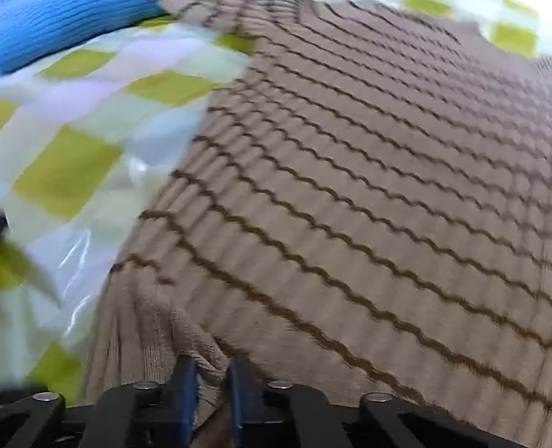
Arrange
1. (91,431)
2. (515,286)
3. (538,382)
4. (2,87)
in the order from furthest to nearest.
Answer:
(2,87) > (515,286) > (538,382) > (91,431)

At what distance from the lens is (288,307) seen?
7.38 inches

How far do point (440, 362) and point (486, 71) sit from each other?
11.43 inches

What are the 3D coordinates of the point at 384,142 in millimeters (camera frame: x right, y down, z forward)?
(69, -51, 276)

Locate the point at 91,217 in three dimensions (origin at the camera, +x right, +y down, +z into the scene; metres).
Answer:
(-0.101, -0.004, 0.234)

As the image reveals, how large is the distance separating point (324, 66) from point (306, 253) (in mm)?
185

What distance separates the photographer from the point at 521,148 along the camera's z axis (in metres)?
0.28

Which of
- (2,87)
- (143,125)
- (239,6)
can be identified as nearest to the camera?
(143,125)

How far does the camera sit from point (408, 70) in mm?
342

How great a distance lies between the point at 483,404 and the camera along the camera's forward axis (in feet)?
0.52

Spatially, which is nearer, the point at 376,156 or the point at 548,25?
the point at 376,156

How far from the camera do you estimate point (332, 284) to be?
19.7cm

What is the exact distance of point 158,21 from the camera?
406 mm

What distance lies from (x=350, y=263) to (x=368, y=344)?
0.04 meters

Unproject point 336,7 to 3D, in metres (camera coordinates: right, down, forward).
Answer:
(0.065, -0.215, 0.411)

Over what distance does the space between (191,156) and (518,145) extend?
0.22 m

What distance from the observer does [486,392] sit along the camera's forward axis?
0.16 meters

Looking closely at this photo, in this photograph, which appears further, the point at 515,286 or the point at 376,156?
the point at 376,156

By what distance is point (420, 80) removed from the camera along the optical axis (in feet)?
1.08

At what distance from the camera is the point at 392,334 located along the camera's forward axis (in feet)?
0.59

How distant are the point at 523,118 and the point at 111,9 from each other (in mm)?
377

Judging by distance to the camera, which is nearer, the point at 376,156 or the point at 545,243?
the point at 545,243

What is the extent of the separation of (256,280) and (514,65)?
349mm
